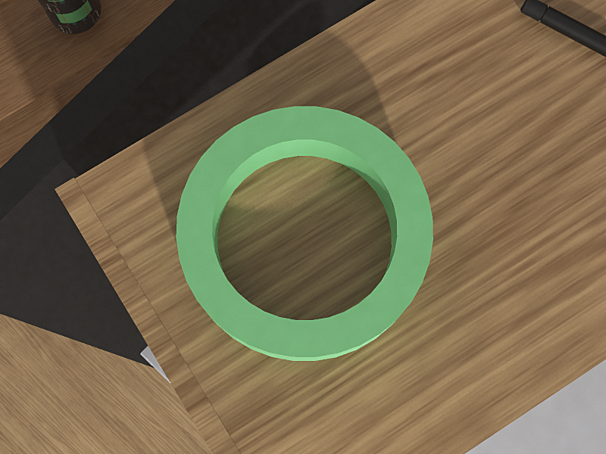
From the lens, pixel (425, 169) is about 0.402 m away.
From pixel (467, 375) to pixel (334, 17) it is 0.351 m.
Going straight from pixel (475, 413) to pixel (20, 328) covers 1.350 m.
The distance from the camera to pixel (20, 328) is 1.599 m.
